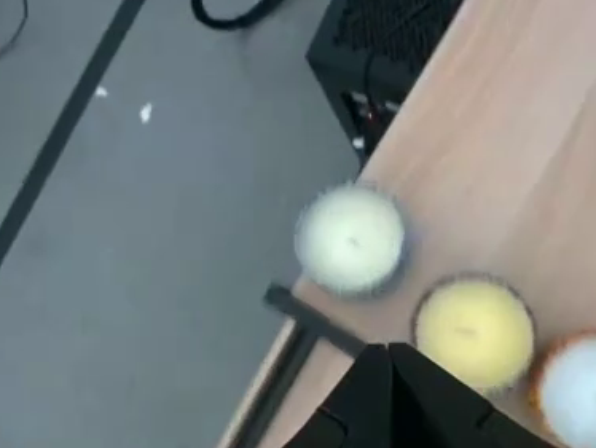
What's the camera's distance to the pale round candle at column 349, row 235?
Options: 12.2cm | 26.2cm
26.2cm
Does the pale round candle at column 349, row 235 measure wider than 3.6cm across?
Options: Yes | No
Yes
